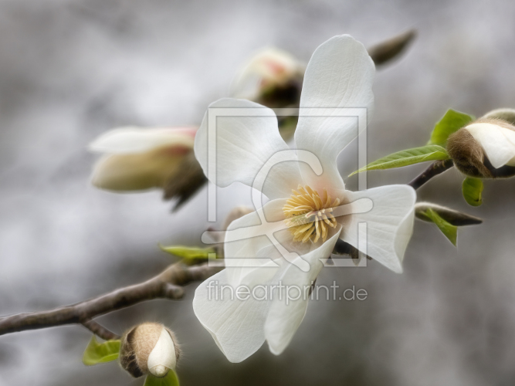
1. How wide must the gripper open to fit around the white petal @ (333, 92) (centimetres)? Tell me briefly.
About 2.0 cm.
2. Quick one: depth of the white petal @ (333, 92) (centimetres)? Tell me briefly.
It's about 17.2 cm away.
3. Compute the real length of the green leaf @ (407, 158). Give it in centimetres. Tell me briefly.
My estimate is 2.7 cm.
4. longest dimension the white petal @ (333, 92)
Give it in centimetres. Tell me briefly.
I make the white petal @ (333, 92) about 4.3 cm.
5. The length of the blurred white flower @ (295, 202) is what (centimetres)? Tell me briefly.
That's around 9.5 cm.
